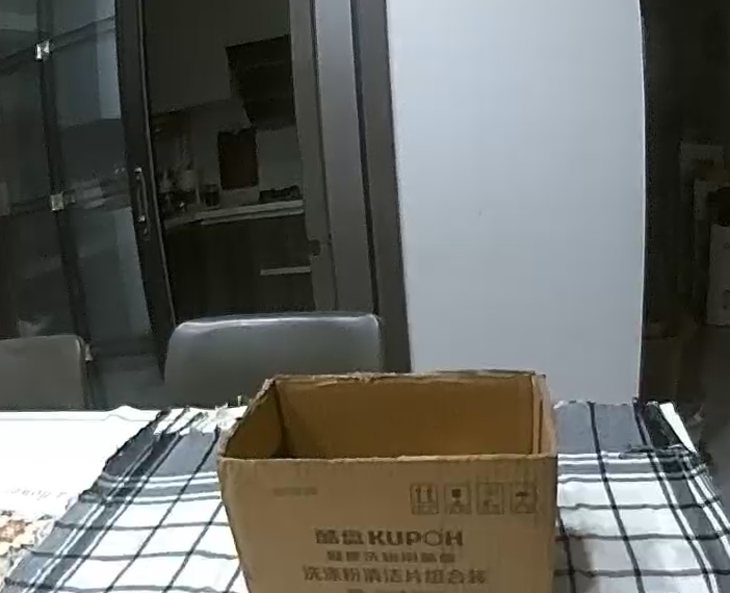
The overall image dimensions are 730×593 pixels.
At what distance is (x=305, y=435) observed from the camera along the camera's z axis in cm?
55.5

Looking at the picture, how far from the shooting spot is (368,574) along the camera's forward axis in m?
0.419

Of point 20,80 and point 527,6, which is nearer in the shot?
point 527,6

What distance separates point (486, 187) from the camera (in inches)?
58.37

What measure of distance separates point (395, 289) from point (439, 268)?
4.80 inches

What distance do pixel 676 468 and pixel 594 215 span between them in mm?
945

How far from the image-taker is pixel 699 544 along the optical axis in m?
0.470

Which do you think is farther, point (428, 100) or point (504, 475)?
point (428, 100)

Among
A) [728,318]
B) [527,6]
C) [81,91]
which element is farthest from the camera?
[728,318]

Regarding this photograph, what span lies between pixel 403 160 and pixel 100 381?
123.3cm

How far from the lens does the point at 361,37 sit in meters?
1.457

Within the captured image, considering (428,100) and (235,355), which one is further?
(428,100)

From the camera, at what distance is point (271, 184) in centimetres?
397.5

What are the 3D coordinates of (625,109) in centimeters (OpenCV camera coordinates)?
(58.0, -45.5, 136.2)

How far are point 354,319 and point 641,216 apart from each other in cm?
85.5

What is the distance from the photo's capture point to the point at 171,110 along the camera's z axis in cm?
380.5

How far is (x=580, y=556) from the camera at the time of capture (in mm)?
485

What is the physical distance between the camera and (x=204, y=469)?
0.721 metres

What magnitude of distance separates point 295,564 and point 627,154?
1.275 metres

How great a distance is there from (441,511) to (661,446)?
0.382m

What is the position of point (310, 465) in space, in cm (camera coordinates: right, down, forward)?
(-3.6, 10.7, 40.0)

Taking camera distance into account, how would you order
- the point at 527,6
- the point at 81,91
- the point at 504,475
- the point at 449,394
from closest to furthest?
the point at 504,475
the point at 449,394
the point at 527,6
the point at 81,91

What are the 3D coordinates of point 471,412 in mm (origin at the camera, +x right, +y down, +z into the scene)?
(88, 96, 522)
